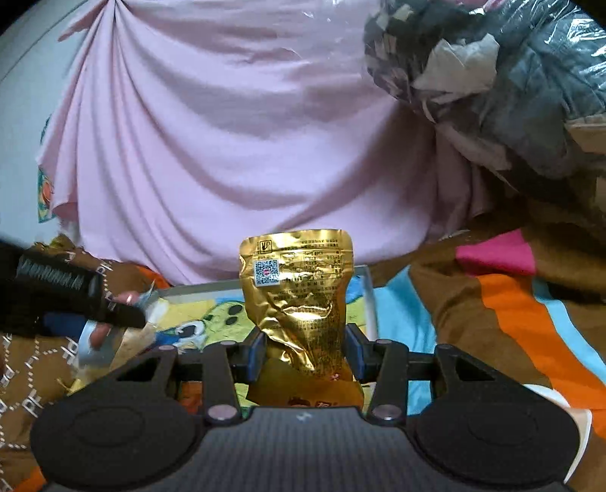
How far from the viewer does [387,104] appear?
43.0 cm

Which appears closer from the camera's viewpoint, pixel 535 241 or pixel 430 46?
pixel 430 46

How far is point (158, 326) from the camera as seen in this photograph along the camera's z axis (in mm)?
384

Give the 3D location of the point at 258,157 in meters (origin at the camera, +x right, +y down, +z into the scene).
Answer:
(-0.084, -0.187, 0.468)

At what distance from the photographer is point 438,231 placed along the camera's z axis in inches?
16.62

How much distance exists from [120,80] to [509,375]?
33.44 inches

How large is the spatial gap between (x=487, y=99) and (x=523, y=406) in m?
0.30

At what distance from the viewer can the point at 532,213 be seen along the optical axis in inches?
13.06

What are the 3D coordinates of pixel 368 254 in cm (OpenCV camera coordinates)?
(9.5, -1.3, 42.1)

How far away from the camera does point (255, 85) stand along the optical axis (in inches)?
17.63

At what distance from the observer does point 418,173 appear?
45.7cm

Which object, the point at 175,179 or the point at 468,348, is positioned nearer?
the point at 468,348

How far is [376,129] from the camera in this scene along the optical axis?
0.43 m

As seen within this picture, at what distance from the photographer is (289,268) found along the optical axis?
5.18 inches

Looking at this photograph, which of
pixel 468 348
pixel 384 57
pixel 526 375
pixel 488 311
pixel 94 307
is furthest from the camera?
pixel 384 57

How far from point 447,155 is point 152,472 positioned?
1.763 feet

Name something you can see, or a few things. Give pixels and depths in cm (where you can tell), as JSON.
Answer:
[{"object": "gold pouch", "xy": [299, 299], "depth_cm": 13.0}, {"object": "tray", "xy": [369, 299]}]

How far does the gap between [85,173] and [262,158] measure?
1.394 ft
